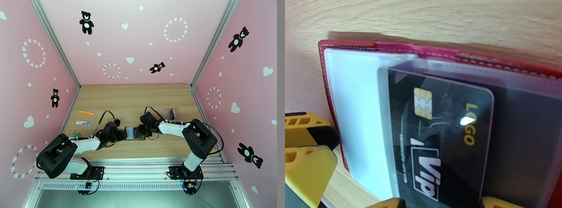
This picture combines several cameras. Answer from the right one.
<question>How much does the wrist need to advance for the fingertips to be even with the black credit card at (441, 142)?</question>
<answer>0.9 centimeters.</answer>
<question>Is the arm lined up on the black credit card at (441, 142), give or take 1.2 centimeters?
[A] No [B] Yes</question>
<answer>[A] No</answer>
